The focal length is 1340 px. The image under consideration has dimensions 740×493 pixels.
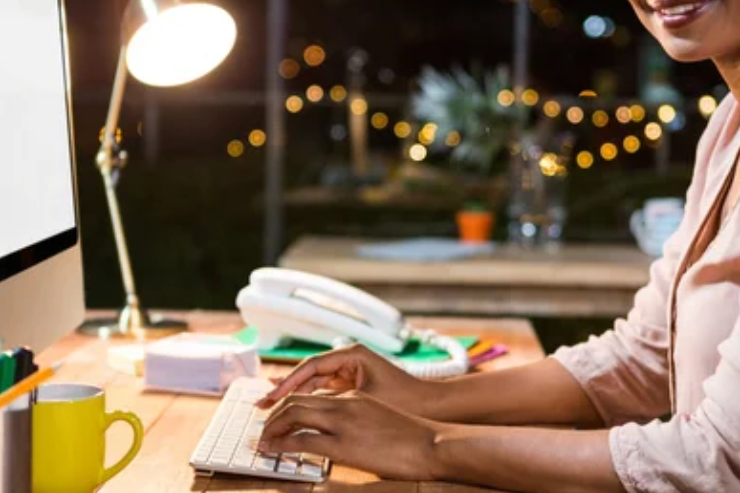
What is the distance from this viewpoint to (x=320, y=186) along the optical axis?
5561 mm

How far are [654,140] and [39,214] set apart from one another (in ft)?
14.2

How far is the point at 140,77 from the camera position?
6.54ft

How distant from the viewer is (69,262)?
62.4 inches

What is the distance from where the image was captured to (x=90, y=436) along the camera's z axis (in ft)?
3.74

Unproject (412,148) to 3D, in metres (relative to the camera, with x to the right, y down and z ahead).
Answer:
(0.16, -0.37, 5.02)

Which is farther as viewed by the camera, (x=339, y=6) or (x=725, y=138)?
(x=339, y=6)

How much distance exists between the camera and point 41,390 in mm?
1173

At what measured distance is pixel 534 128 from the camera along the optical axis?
4083 millimetres

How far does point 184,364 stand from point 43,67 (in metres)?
0.40

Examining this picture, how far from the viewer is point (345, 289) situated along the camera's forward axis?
6.26 ft

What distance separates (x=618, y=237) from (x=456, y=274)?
1116mm

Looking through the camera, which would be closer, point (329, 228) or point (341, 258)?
point (341, 258)

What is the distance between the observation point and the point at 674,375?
4.82ft

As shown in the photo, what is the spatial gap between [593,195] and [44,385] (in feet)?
14.8

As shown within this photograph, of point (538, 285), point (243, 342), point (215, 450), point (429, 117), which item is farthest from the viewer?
point (429, 117)

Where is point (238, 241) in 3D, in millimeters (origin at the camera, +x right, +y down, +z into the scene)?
(-573, -21, 5877)

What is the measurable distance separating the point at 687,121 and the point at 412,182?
1407mm

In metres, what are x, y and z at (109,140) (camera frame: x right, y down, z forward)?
(-0.43, -0.18, 2.25)

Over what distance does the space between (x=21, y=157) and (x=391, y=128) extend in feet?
13.8

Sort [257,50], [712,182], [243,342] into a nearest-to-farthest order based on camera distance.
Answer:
[712,182], [243,342], [257,50]

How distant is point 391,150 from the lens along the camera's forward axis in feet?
18.1

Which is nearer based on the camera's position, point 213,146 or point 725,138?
point 725,138
